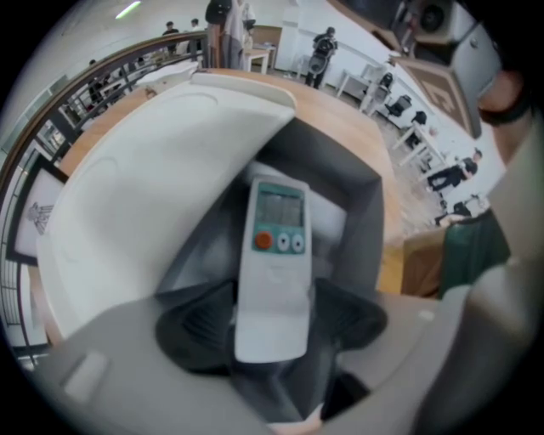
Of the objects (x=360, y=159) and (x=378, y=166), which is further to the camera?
(x=378, y=166)

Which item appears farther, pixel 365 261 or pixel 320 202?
pixel 320 202

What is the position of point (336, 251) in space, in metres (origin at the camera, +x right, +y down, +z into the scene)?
(0.071, 0.038, 0.133)

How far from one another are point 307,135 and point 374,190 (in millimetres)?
97

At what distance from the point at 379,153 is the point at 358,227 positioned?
0.915 ft

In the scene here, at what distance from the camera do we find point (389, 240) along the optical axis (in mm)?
167

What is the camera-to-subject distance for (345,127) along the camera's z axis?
0.250 metres

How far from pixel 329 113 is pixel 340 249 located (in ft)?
1.127

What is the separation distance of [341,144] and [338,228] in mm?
93

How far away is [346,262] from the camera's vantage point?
0.382ft

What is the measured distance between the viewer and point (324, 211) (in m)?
0.143

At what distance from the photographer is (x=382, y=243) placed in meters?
0.087

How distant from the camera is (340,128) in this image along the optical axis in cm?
24.2

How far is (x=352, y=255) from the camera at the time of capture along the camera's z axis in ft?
0.374

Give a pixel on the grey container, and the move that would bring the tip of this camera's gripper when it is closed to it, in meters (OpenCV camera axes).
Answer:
(367, 211), offset (0.095, -0.061, 0.011)

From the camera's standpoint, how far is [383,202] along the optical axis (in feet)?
0.338

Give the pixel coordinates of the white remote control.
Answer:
[277,255]

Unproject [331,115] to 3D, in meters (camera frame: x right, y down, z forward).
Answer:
(0.152, -0.264, 0.259)
